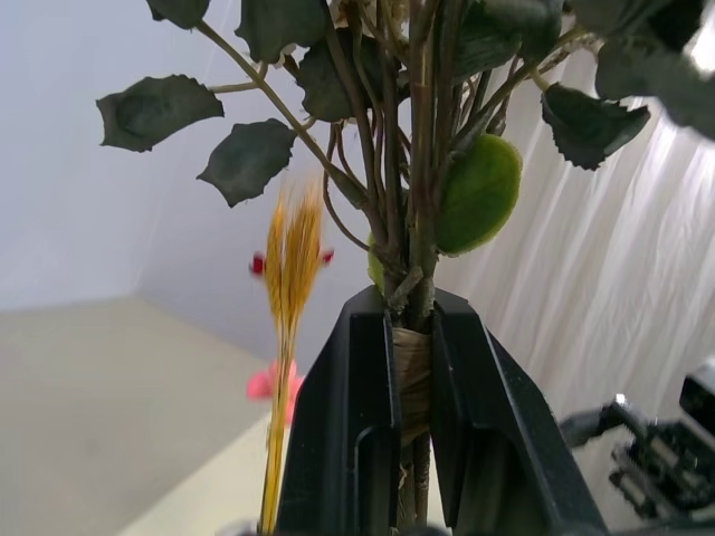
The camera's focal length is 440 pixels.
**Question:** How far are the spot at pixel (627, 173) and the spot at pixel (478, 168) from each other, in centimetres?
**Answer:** Around 114.5 cm.

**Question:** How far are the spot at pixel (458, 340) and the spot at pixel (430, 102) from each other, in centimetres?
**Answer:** Around 4.6 cm.

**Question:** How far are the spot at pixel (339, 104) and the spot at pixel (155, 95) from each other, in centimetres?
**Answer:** Around 4.3 cm.

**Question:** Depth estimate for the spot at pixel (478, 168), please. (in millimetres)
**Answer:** Around 89 mm.

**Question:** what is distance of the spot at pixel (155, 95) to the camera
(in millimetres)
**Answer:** Maybe 101 mm.

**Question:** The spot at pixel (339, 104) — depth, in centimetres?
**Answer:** Somewhere near 9.5 cm.

